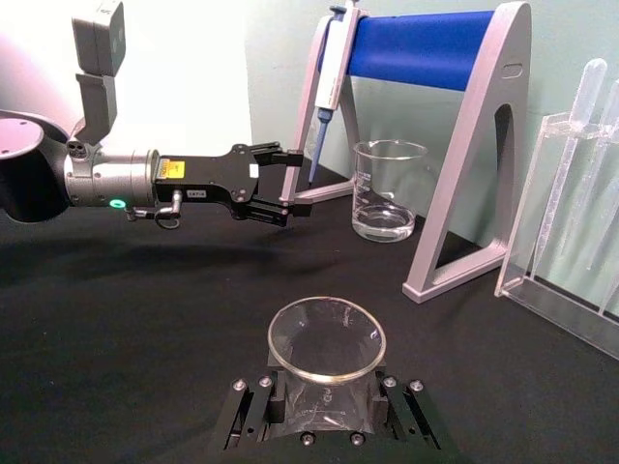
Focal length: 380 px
**Question:** Kindly provide the distance between the surface at [441, 347] and the surface at [108, 437]. Use centimeters.
**Answer:** Just about 27.3 centimetres.

**Question:** From the viewpoint of this shot, is the surface at [274, 280] under 60 centimetres away?
**Answer:** yes

**Question:** Point to the pipette. (Use "none" if it's out of view.)
**Answer:** [329, 78]

